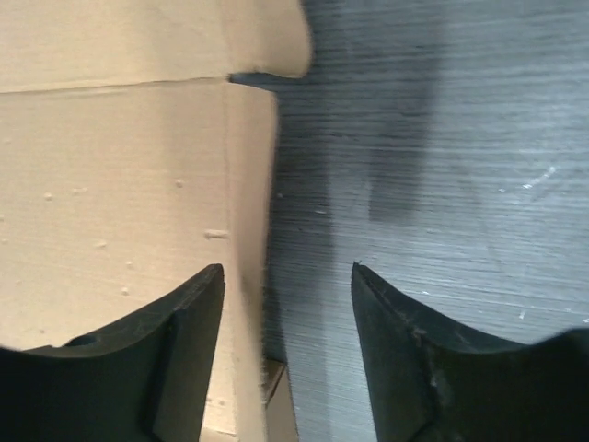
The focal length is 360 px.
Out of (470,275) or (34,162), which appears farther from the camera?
(34,162)

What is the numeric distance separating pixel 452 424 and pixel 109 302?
19.4 cm

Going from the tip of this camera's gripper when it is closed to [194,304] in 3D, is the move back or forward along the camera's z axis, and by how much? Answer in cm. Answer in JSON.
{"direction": "back", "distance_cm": 4.7}

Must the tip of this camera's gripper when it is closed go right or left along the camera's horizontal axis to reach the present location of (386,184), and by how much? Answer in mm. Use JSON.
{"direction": "right", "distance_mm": 44}

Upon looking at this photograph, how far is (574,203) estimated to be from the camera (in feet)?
0.442

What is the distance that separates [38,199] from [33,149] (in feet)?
0.093

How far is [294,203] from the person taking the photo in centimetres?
17.6

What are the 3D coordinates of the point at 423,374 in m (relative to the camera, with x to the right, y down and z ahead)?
(0.025, 0.028, 0.067)

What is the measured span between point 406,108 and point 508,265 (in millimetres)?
82

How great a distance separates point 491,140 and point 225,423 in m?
0.188

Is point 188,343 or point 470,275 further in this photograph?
point 470,275

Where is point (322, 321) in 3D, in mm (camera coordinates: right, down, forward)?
(19, 57, 212)

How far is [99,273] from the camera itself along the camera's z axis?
20.2cm

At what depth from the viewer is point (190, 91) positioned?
160 mm

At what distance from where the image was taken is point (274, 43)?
14.1 centimetres

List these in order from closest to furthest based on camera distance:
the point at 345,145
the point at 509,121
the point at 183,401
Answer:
the point at 183,401 < the point at 509,121 < the point at 345,145

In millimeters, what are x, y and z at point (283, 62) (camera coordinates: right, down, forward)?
(-2, -65, 143)

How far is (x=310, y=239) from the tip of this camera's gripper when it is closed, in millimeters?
39

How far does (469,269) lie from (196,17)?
0.524ft

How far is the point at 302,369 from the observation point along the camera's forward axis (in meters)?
0.242

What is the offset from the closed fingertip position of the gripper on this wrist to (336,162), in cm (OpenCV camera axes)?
(2.3, -4.5, 0.9)

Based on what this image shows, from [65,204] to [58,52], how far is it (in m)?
0.079

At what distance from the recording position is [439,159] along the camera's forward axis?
0.143 meters

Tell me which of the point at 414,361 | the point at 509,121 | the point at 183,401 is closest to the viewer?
the point at 414,361

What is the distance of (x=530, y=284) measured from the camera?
15.7 centimetres

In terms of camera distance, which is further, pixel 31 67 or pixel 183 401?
pixel 31 67

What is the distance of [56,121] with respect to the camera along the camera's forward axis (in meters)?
0.195
